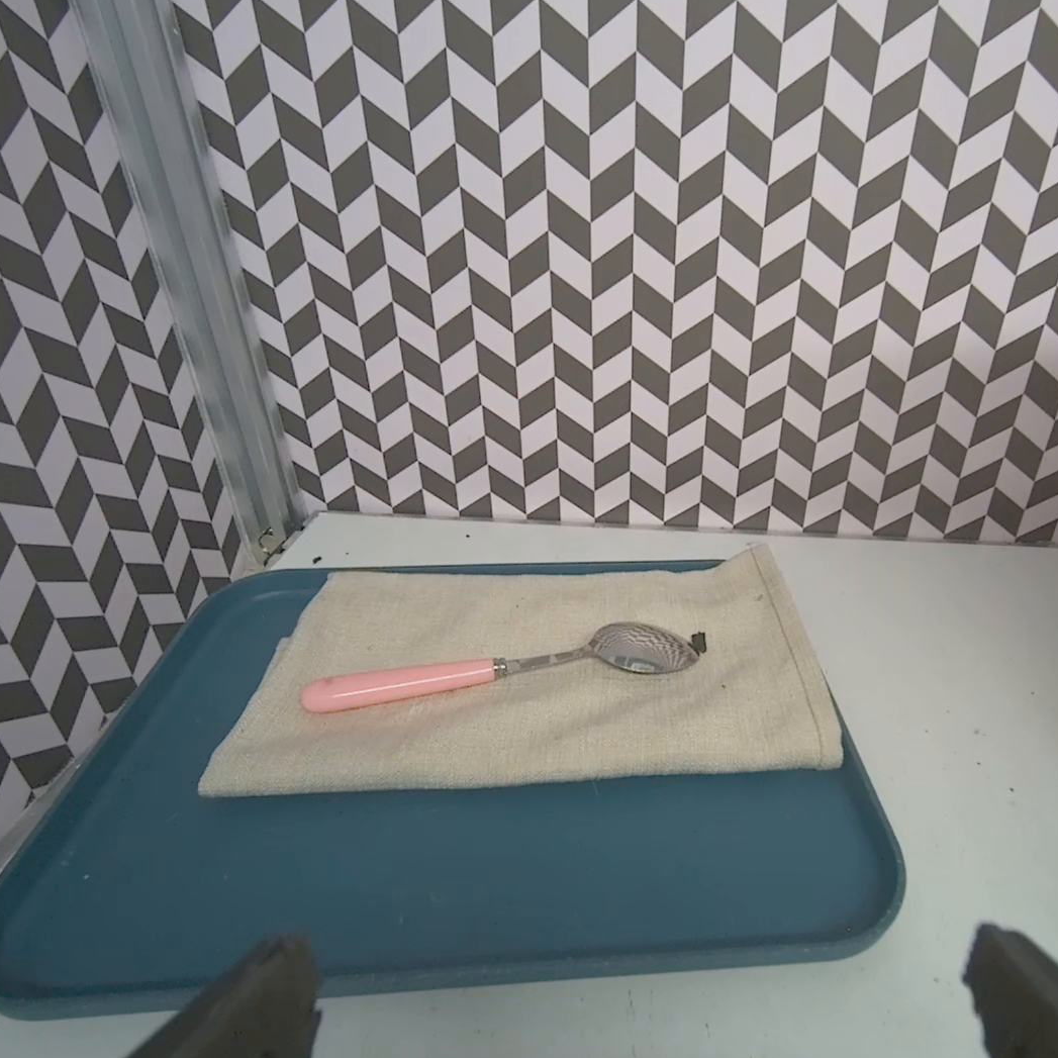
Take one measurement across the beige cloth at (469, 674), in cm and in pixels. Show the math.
Physical size ≈ 26.5 cm
Edges: (259, 686), (814, 656)
Size in the image = √((814 − 259)² + (686 − 656)²) = 556 px
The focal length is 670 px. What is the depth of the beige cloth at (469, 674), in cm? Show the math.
Distance from the camera = focal length × physical size / size in the image = 670 × 26.5 / 556 = 31.9 cm
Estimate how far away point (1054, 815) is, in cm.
27.9
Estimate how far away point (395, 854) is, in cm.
25.5
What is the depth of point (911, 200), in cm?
40.5
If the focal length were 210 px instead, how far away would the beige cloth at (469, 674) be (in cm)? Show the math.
Distance from the camera = focal length × physical size / size in the image = 210 × 26.5 / 556 = 10.0 cm
